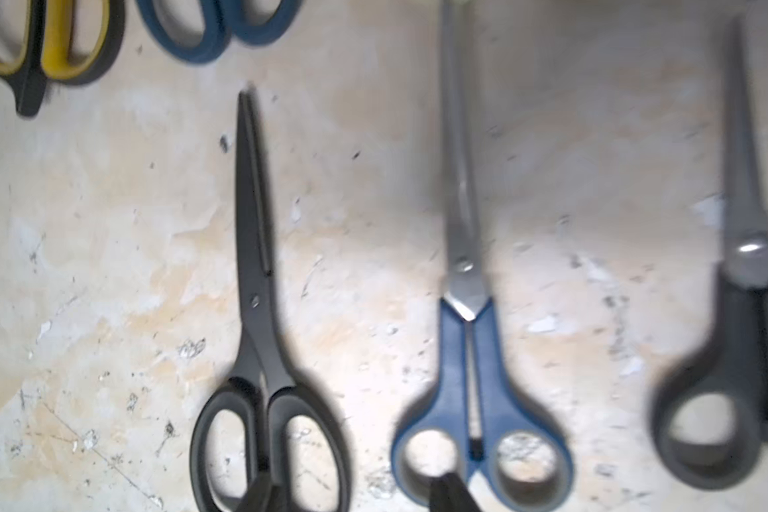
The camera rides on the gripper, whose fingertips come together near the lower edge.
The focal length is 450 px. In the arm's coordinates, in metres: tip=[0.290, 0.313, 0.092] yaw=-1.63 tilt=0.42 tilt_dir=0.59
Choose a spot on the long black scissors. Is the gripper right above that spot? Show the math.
Long black scissors: pixel (252, 270)
Where the gripper would land: (389, 357)
Offset right in the image ≈ -0.055 m
Offset up in the image ≈ 0.031 m
Image right, in the arm's axes = (cos(yaw), sin(yaw)) = (cos(-1.63), sin(-1.63)) = (-0.059, -0.998)
Image up, in the arm's axes = (-sin(yaw), cos(yaw)) = (0.998, -0.059)
Move = offset right × image right + offset up × image up = -0.055 × (-0.059, -0.998) + 0.031 × (0.998, -0.059) = (0.034, 0.053) m
Target = tip + move = (0.290, 0.313) + (0.034, 0.053) = (0.324, 0.366) m
Distance to move = √(0.034² + 0.053²) = 0.063 m
Lined up (within 0.02 m)? 0.063 ≥ 0.02, so no
